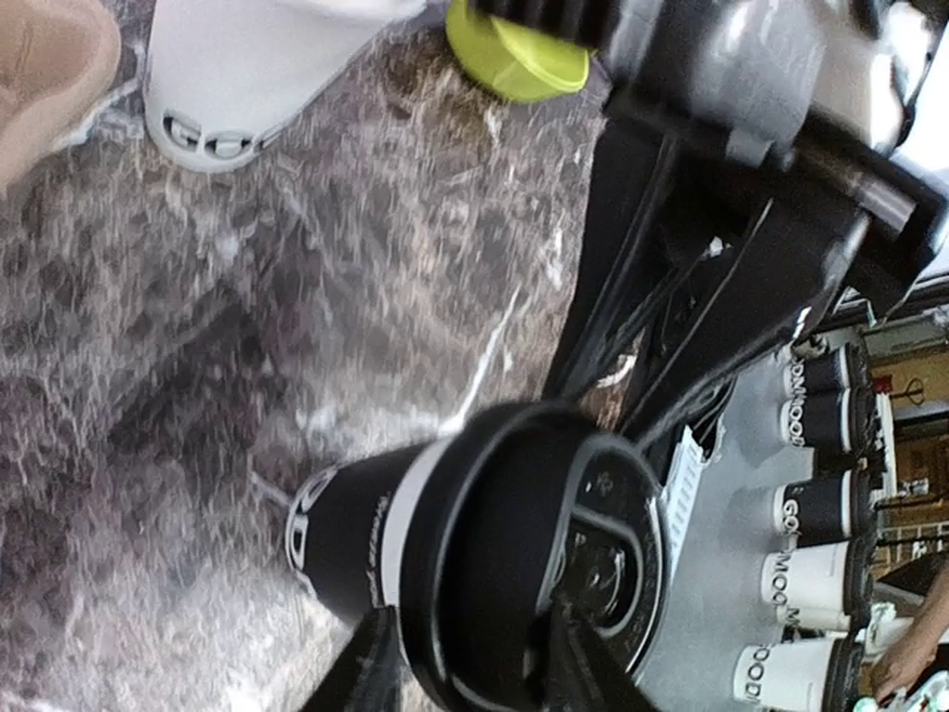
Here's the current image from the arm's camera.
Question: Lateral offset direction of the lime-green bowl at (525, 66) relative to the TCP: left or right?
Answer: Right.

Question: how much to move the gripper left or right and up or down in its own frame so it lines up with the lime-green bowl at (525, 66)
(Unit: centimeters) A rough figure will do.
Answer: 3 centimeters to the right; 14 centimeters up.

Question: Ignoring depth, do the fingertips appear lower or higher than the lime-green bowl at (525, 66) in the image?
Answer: Lower.

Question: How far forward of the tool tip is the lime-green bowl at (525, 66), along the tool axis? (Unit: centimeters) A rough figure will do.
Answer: 26 centimeters.

